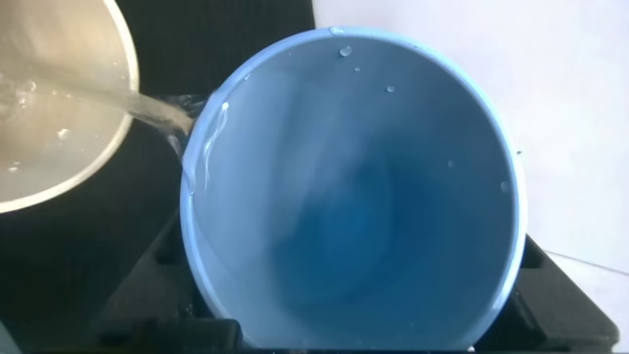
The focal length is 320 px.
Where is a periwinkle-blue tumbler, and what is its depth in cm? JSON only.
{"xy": [354, 187], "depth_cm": 12.0}
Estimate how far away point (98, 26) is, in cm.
10.2
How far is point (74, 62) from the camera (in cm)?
12.1
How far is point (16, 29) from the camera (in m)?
0.133
